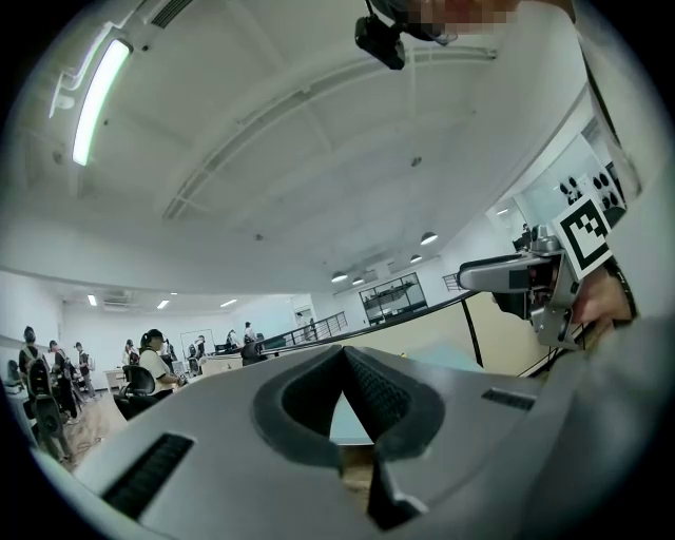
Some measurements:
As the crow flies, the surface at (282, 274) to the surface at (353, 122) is 4.082 metres.
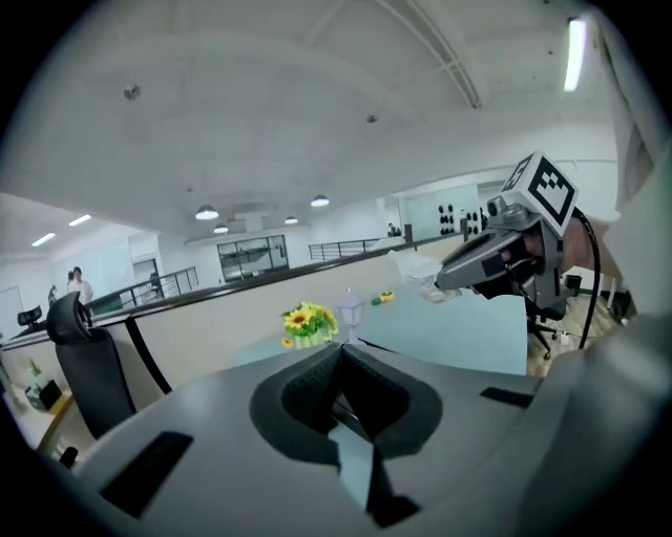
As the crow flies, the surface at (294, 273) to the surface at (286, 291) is 0.093 metres.
